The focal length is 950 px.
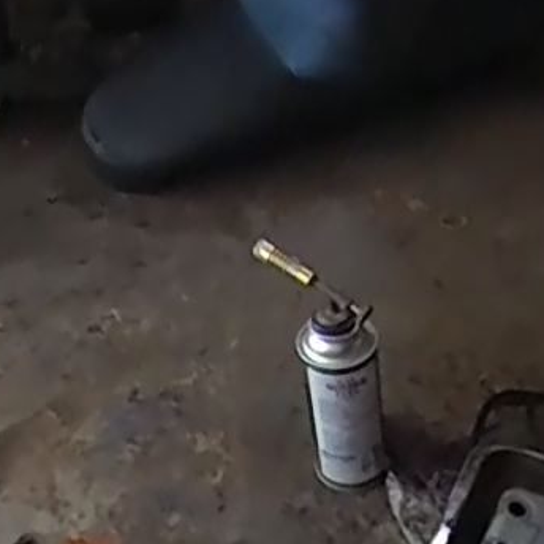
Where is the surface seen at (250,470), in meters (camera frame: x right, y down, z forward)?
(-0.021, 0.190, 0.930)

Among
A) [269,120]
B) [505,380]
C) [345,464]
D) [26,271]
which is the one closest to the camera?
[345,464]

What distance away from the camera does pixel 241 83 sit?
1.364 metres

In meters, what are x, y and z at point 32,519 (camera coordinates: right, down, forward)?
(-0.224, 0.231, 0.896)

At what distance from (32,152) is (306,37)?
452 mm

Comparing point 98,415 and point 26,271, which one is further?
point 26,271

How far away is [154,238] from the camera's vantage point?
1262mm

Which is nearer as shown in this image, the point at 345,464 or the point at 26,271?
the point at 345,464

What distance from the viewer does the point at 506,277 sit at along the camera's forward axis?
3.898 ft

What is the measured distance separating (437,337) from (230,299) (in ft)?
0.789

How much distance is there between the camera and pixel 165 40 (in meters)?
1.427

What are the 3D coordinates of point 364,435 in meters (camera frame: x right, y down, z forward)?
(0.080, 0.142, 0.852)

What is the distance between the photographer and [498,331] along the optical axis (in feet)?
3.344

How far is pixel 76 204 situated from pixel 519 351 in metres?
0.641

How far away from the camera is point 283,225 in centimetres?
124.0

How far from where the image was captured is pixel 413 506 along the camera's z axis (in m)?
0.869

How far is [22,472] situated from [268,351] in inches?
11.02

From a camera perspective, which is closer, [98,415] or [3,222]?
[98,415]

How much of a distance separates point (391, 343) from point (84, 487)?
0.365m

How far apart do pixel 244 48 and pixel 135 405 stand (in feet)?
1.940

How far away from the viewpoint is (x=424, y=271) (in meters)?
1.086

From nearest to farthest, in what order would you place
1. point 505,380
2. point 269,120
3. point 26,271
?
point 505,380, point 26,271, point 269,120

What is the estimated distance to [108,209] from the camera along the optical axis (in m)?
1.290
